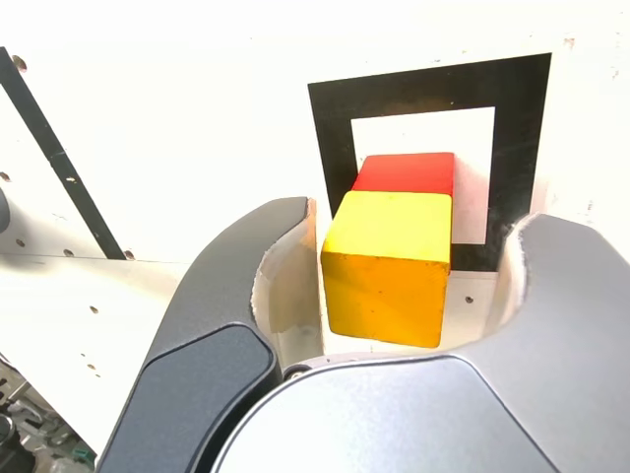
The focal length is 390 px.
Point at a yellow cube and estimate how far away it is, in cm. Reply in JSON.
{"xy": [386, 251], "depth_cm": 11.7}
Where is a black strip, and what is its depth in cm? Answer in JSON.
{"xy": [16, 89], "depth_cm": 22.7}
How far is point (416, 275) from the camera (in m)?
0.114
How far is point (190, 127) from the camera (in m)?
0.207
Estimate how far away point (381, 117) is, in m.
0.174
